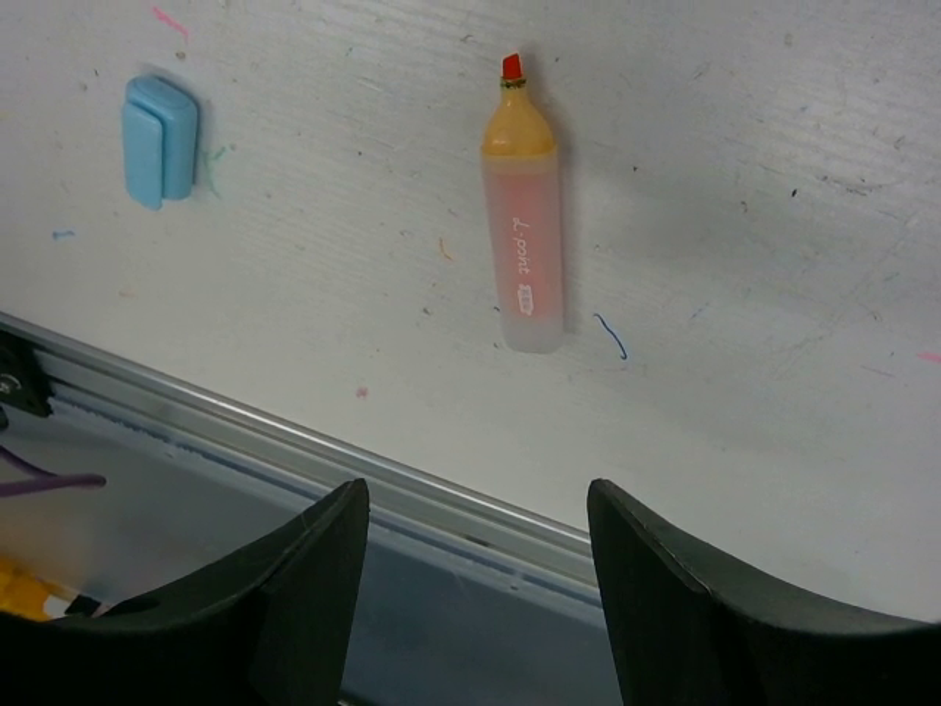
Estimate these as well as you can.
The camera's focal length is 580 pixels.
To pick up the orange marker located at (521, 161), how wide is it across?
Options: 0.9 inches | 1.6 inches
0.9 inches

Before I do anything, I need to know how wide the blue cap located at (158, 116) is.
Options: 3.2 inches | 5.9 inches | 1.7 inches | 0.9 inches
0.9 inches

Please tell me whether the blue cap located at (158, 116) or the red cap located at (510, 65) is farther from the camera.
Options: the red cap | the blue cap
the blue cap

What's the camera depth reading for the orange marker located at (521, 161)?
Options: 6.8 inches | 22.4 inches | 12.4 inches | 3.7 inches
6.8 inches

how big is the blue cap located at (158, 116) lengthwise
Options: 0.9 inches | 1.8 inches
1.8 inches

